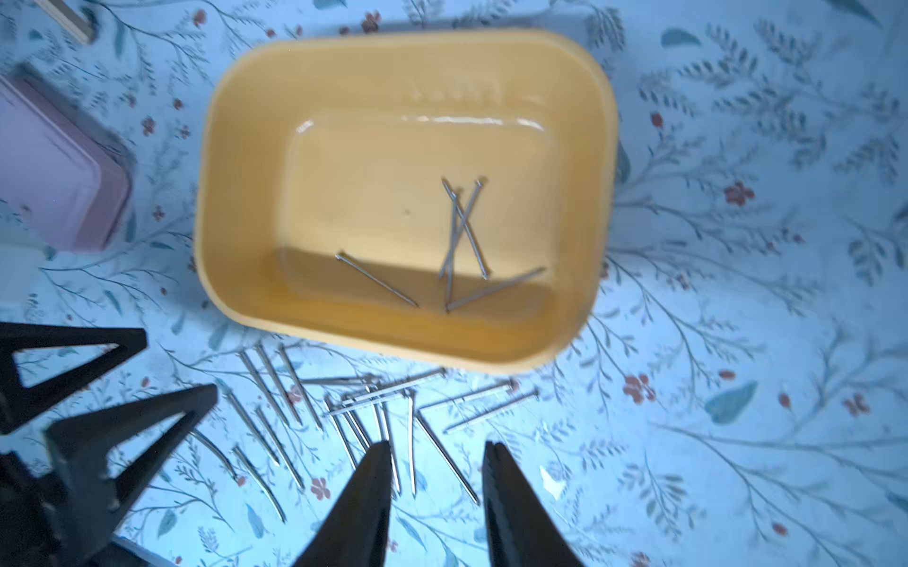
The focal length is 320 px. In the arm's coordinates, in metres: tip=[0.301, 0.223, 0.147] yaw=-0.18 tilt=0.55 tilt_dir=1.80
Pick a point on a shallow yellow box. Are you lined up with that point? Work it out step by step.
Shallow yellow box: at (345, 121)
Spot straight below the gripper: (488, 360)
Error right in the picture ≈ -0.113 m
Error up in the picture ≈ 0.174 m
Picture right, in the arm's axes = (cos(yaw), sin(yaw)) = (cos(-0.18), sin(-0.18)) = (0.984, -0.179)
Picture up, in the arm's axes = (-sin(yaw), cos(yaw)) = (0.179, 0.984)
Move = error right × picture right + error up × picture up = -0.113 × (0.984, -0.179) + 0.174 × (0.179, 0.984) = (-0.080, 0.191) m
Target = tip + move = (0.301, 0.223) + (-0.080, 0.191) = (0.221, 0.414) m
Distance to move = √((-0.080)² + 0.191²) = 0.207 m
Lined up (within 0.02 m)? 0.207 ≥ 0.02, so no
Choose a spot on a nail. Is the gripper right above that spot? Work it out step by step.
Nail: at (342, 256)
Spot straight below the gripper: (488, 360)
Error right in the picture ≈ -0.115 m
Error up in the picture ≈ 0.072 m
Picture right, in the arm's axes = (cos(yaw), sin(yaw)) = (cos(-0.18), sin(-0.18)) = (0.984, -0.179)
Picture up, in the arm's axes = (-sin(yaw), cos(yaw)) = (0.179, 0.984)
Move = error right × picture right + error up × picture up = -0.115 × (0.984, -0.179) + 0.072 × (0.179, 0.984) = (-0.100, 0.091) m
Target = tip + move = (0.301, 0.223) + (-0.100, 0.091) = (0.201, 0.314) m
Distance to move = √((-0.100)² + 0.091²) = 0.135 m
Lined up (within 0.02 m)? 0.135 ≥ 0.02, so no
